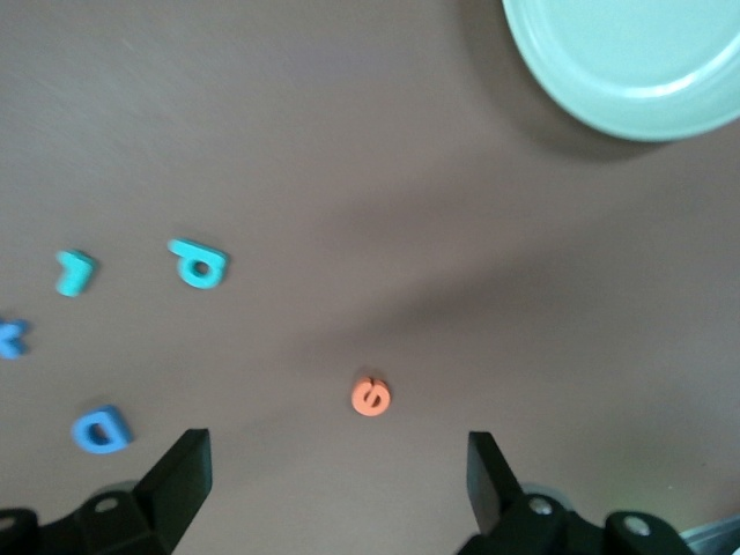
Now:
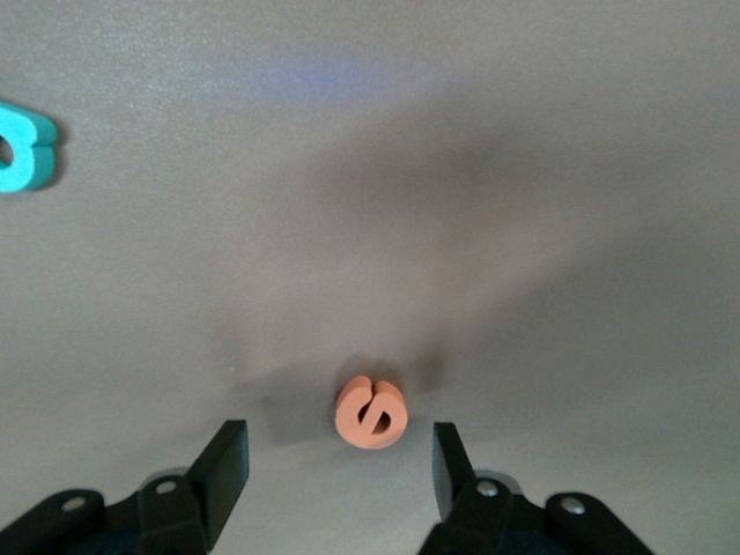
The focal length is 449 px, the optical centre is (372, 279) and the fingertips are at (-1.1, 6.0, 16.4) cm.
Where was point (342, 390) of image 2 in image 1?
[355, 384]
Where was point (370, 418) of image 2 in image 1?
[370, 399]
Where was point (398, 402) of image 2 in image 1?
[385, 390]
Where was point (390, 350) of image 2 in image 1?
[382, 361]
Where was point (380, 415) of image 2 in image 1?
[376, 397]
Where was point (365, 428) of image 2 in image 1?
[367, 404]
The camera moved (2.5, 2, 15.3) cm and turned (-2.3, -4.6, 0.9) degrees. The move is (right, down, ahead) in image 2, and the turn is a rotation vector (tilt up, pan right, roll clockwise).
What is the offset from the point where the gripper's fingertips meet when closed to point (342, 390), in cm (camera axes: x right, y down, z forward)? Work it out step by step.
Match in image 1: (355, 384)
Lens distortion: small
With the camera's turn undone = (355, 384) rotated by (2.3, 4.6, -0.9) degrees = (393, 365)
Disparity in x = 393 - 342 = 51 px
Pixels from centre = 393 - 372 = 21 px
Depth = (focal length · move right - pixels from centre · move ahead) / disparity = (449 · 2.5 - 21 · 15.3) / 51 = (1122.5 - 321.3) / 51 = 801.2 / 51 = 15.7 cm
Right of the camera = (x - centre x) · depth / focal length = (342 - 372) · 15.7 / 449 = -1.0 cm
Down from the camera = (y - centre y) · depth / focal length = (390 - 279) · 15.7 / 449 = 3.9 cm
Offset = (right, down, depth) - fingertips = (-1.0, 3.9, 15.7) - (-1.1, 6.0, 16.4) = (0.1, -2.1, -0.7) cm
Between the fingers? no
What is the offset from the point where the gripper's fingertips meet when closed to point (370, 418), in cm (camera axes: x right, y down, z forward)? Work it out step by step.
Match in image 1: (370, 399)
Lens distortion: small
With the camera's turn undone = (370, 399) rotated by (2.3, 4.6, -0.9) degrees = (408, 380)
Disparity in x = 408 - 370 = 38 px
Pixels from centre = 408 - 372 = 36 px
Depth = (focal length · move right - pixels from centre · move ahead) / disparity = (449 · 2.5 - 36 · 15.3) / 38 = (1122.5 - 550.8) / 38 = 571.7 / 38 = 15.0 cm
Right of the camera = (x - centre x) · depth / focal length = (370 - 372) · 15.0 / 449 = -0.1 cm
Down from the camera = (y - centre y) · depth / focal length = (418 - 279) · 15.0 / 449 = 4.6 cm
Offset = (right, down, depth) - fingertips = (-0.1, 4.6, 15.0) - (-1.1, 6.0, 16.4) = (1.0, -1.4, -1.4) cm
Between the fingers? maybe
